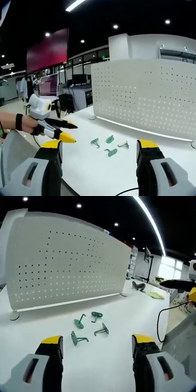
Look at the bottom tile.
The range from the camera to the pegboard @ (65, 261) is 31.0 cm.
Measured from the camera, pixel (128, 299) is 59.2 cm away.
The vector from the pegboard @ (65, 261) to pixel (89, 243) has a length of 13.9 cm.
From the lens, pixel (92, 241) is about 34.7 cm away.
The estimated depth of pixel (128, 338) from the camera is 24.4 cm.
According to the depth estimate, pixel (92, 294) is 48.2 cm from the camera.
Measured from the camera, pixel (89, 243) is 34.3 cm away.
